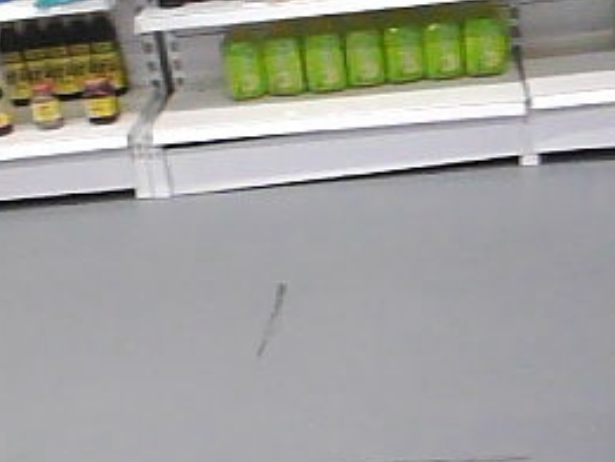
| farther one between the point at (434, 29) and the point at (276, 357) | The point at (434, 29) |
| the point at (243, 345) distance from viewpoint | 2.14 m |
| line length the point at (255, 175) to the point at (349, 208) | 0.30 m |
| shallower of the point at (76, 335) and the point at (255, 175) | The point at (76, 335) |
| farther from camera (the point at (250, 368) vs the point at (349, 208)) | The point at (349, 208) |
